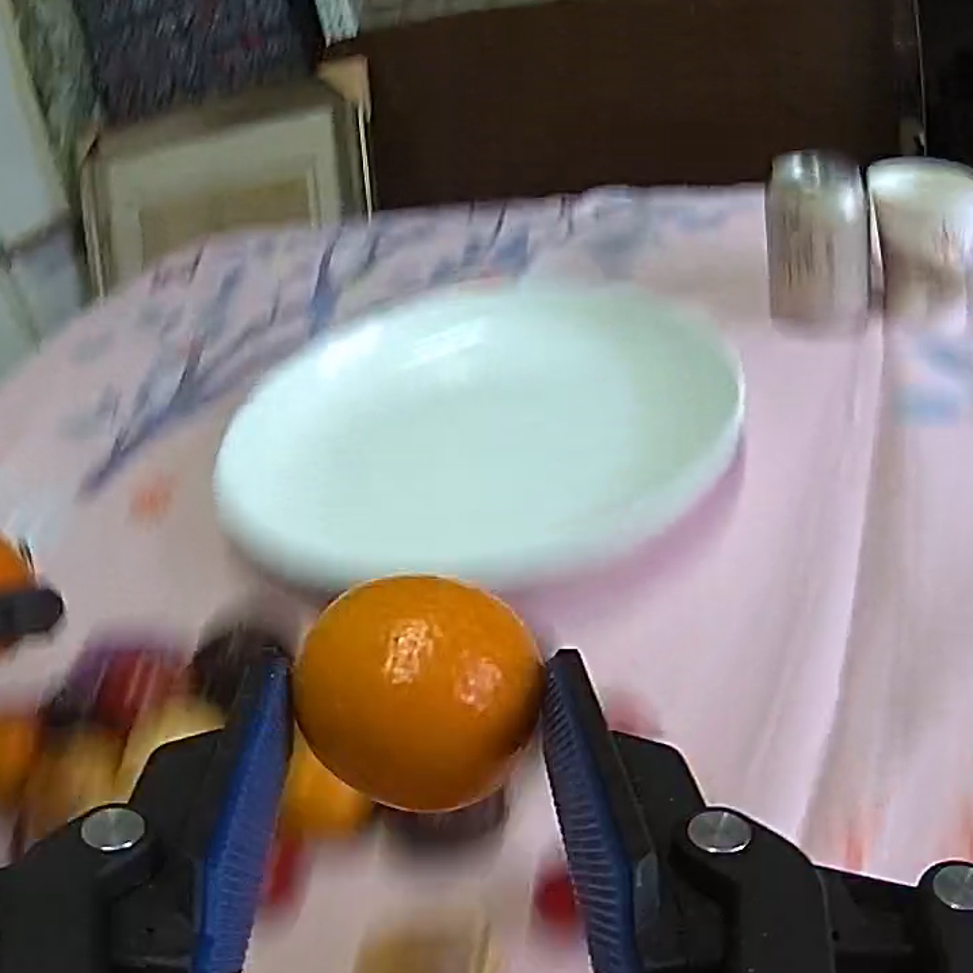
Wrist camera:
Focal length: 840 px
**Reading the image from its left edge, does the large round orange at column 418, row 678 come later than the white paper cup?**
no

**Reading the image from its right edge, does the large round orange at column 418, row 678 come later than the white paper cup?**
yes

**Scanning the photo from top to bottom, do you reach the large round orange at column 418, row 678 after the white paper cup?**
yes

**For a time-of-flight sensor at the lens, would the large round orange at column 418, row 678 or the white paper cup return its echo earlier? Answer the large round orange at column 418, row 678 or the white paper cup.**
the large round orange

